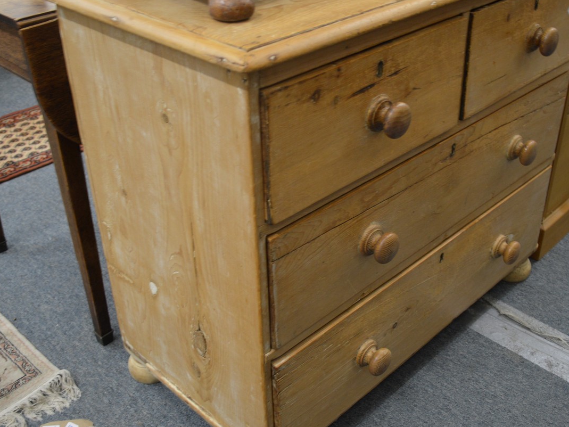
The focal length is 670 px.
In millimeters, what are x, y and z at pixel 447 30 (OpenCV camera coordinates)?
(254, -285, 1033)

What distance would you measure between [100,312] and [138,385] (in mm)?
188

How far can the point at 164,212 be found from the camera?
1.07 metres

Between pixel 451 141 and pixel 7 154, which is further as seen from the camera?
pixel 7 154

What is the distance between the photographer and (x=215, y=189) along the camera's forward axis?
3.04 ft

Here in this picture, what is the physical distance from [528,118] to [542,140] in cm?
12

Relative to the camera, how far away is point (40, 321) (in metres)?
1.63

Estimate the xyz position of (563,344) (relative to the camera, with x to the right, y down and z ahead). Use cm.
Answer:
(64, 30, 151)

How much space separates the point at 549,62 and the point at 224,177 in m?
0.80

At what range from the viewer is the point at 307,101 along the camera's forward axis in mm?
861

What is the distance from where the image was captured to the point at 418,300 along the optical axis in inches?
51.8

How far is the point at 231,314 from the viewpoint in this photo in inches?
40.6

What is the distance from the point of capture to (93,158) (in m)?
1.17

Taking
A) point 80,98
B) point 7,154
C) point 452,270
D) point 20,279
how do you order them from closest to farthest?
point 80,98 → point 452,270 → point 20,279 → point 7,154

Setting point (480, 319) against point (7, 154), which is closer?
point (480, 319)

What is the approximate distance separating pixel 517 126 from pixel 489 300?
0.50 m

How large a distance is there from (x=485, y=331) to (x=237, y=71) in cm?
103

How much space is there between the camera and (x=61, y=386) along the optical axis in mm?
1446

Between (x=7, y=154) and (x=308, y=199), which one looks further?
(x=7, y=154)

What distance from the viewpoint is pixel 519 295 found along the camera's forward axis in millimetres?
1661

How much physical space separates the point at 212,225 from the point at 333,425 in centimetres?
58

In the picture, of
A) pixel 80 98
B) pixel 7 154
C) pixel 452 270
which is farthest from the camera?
pixel 7 154

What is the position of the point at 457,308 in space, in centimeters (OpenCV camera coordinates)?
(38, 21, 147)
